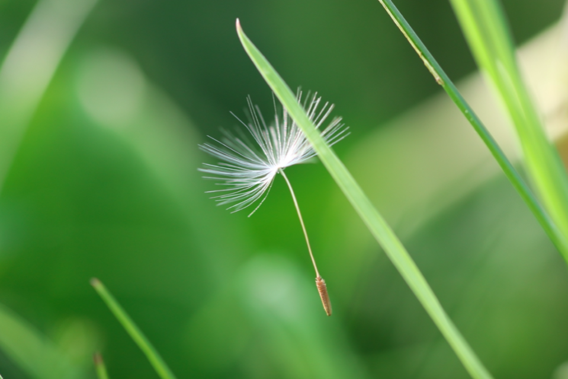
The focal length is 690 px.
the dandelion seed seen at (268,160) width across - 0.014 metres
depth to the brown seed body seen at (323,295) - 0.056 metres
length of the dandelion seed seen at (268,160) - 0.022 metres
the dandelion seed seen at (268,160) depth from viewpoint - 0.070 metres
